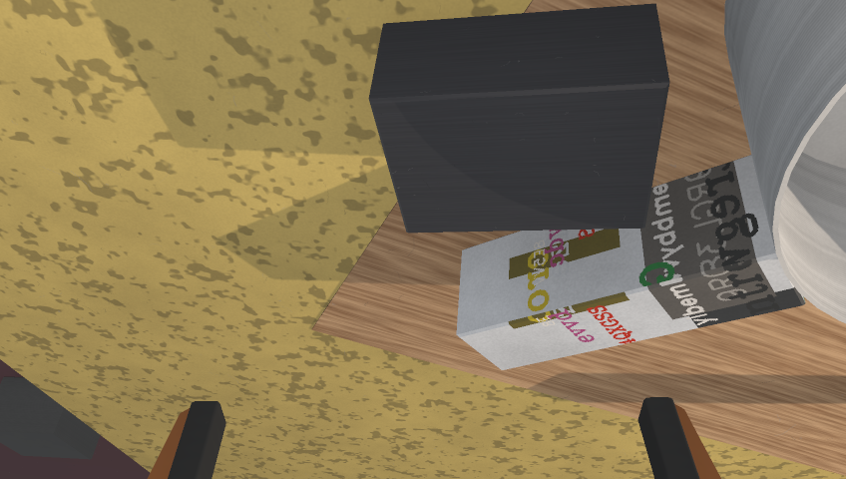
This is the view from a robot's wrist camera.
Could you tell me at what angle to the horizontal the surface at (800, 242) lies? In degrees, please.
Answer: 89°
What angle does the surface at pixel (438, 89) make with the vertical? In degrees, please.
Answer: 0°
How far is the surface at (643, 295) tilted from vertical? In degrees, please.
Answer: 89°
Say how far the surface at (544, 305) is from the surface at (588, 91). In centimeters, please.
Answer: 8.2 centimetres
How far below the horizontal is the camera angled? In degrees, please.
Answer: 36°
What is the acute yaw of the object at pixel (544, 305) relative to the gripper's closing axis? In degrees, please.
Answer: 35°
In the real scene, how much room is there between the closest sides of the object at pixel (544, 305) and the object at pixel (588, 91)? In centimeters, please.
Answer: 1.7 centimetres
